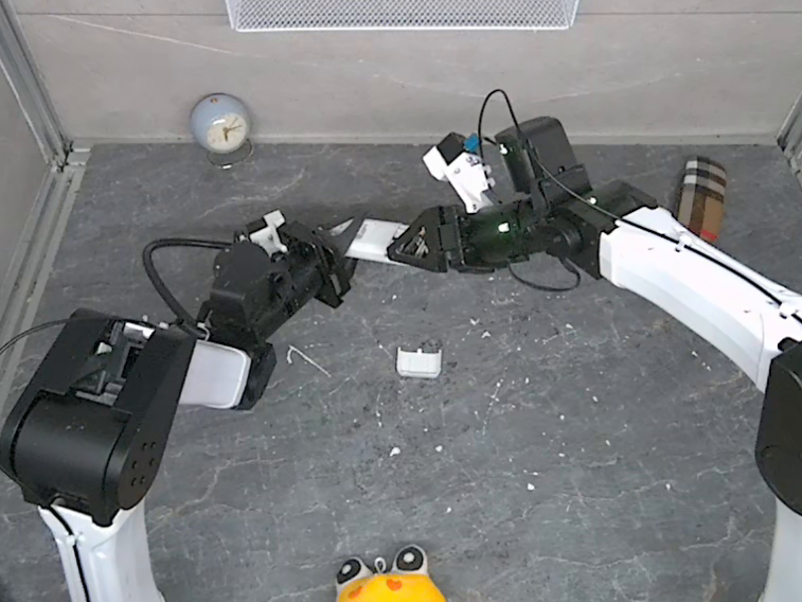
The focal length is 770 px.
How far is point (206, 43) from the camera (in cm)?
112.2
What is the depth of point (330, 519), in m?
0.861
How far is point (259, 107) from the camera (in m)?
1.208
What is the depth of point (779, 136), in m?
1.267
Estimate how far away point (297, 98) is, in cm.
119.9
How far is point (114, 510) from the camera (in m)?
0.513
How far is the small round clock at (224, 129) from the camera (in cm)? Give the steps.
Edges: (202, 96), (246, 162)
True size: about 11.9 cm
Size in pixels = sqrt((246 - 202)^2 + (162 - 96)^2) = 79 px
Depth = focal length * true size / size in pixels = 770 * 11.9 / 79 = 116.0 cm
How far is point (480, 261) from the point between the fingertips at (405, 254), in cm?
10.2
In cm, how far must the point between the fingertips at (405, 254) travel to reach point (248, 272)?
18.8
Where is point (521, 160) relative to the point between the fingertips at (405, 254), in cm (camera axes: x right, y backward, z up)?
10.8, 13.1, 9.7
